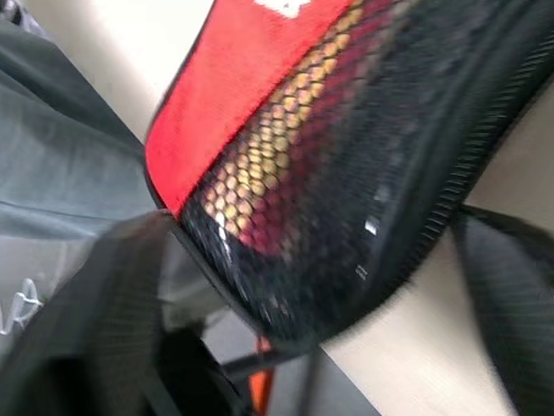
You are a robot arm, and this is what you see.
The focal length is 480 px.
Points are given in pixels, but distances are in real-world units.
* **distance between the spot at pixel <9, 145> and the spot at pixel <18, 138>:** 0.013 metres.
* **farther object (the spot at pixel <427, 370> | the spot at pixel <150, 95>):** The spot at pixel <150, 95>.
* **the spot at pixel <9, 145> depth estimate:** 0.508 metres.
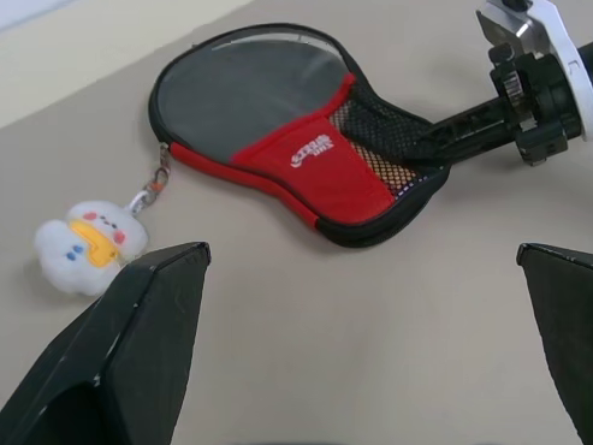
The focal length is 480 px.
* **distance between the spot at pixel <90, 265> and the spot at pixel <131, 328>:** 0.222 metres.
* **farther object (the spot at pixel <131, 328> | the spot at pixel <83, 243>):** The spot at pixel <83, 243>.
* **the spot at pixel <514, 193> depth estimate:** 0.308 metres.
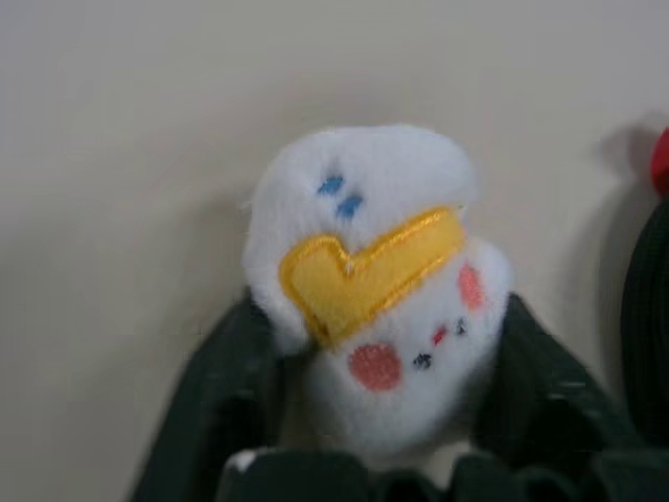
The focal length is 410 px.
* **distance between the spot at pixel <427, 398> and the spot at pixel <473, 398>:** 0.009 metres.
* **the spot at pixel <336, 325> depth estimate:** 0.075 metres.
